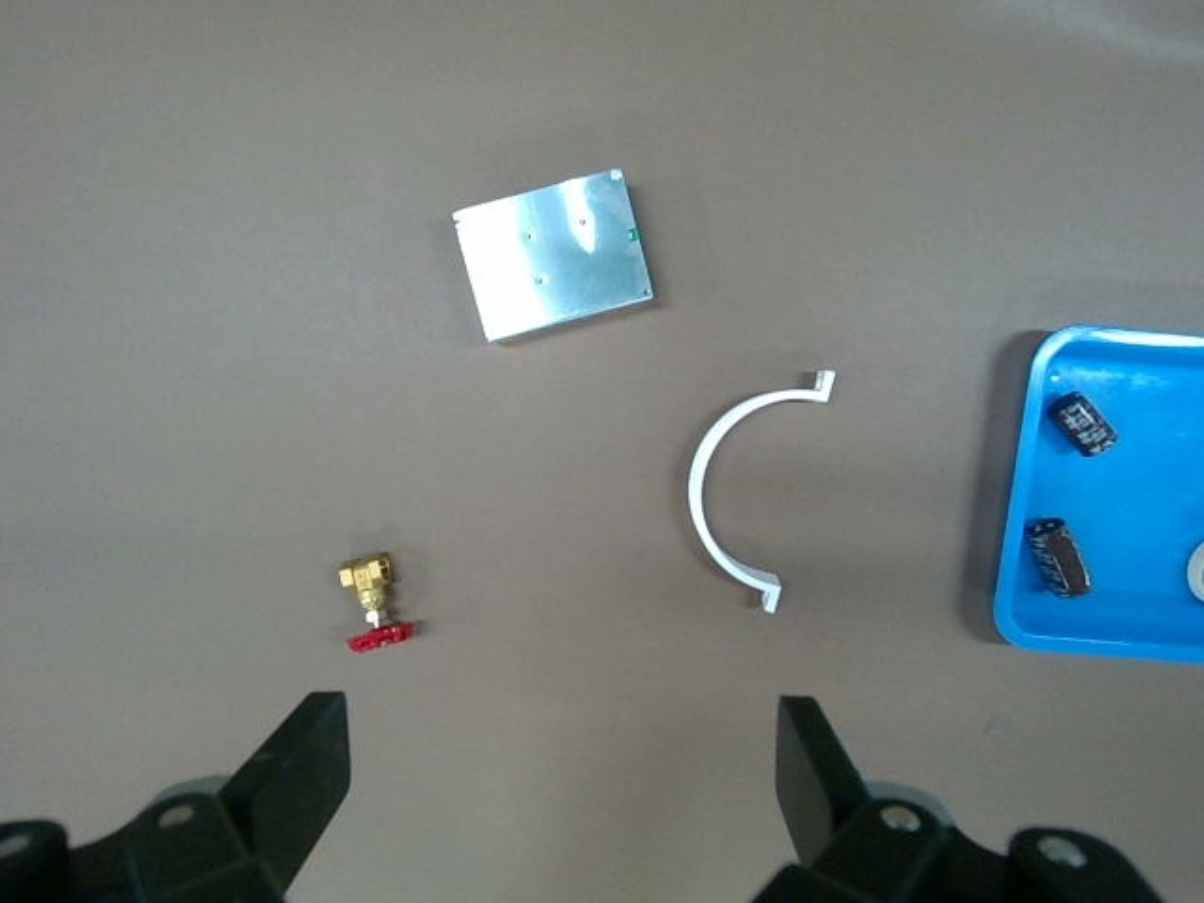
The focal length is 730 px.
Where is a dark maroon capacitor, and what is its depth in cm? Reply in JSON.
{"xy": [1073, 412], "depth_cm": 57.1}
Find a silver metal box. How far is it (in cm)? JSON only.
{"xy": [554, 254], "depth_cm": 54.3}
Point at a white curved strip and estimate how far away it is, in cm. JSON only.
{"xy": [755, 578], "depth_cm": 58.9}
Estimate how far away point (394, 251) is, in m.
0.579
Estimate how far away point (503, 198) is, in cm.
57.5
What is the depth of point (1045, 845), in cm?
9.7
